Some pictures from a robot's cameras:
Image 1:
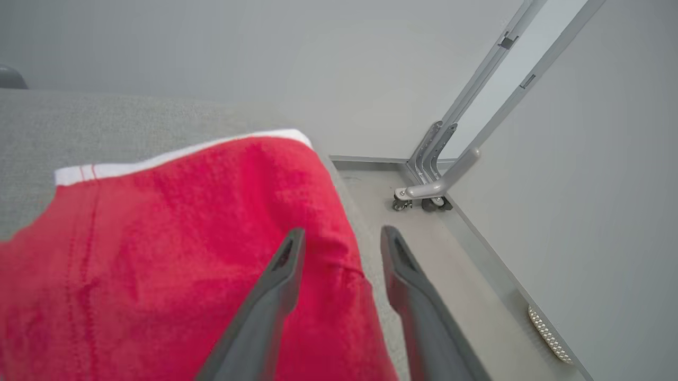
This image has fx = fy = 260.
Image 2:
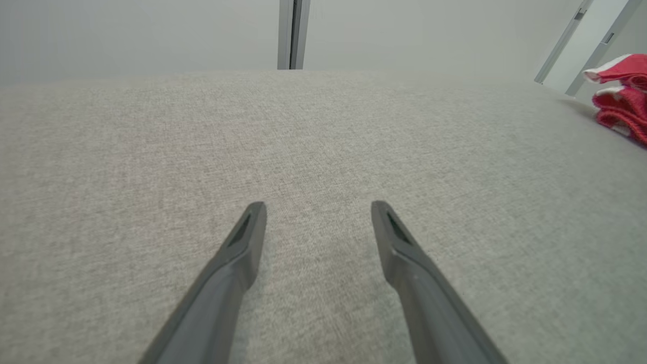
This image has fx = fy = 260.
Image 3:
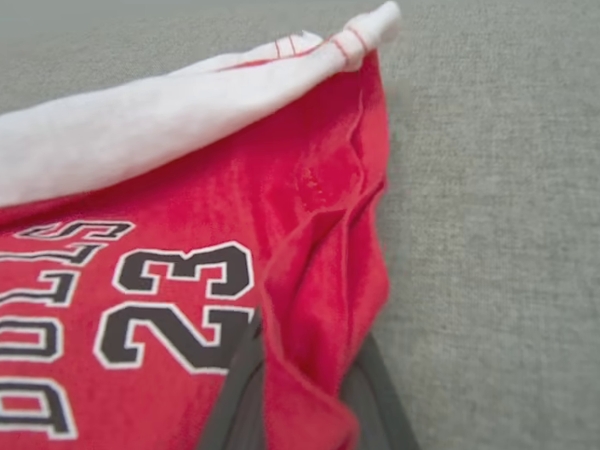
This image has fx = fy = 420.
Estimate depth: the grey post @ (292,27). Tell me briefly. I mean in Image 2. I'd say 58 centimetres.
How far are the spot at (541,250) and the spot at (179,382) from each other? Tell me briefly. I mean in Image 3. Best guess: 8 centimetres.
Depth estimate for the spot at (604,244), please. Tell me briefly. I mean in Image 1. The spot at (604,244) sits about 41 centimetres away.
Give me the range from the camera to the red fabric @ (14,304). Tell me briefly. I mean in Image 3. Close to 9 centimetres.
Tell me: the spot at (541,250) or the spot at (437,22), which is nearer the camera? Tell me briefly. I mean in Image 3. The spot at (541,250), it seems.
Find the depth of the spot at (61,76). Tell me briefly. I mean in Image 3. Roughly 20 centimetres.
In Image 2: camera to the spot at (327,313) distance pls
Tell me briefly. Roughly 9 centimetres from the viewpoint.
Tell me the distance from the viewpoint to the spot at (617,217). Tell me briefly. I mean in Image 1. Roughly 39 centimetres.
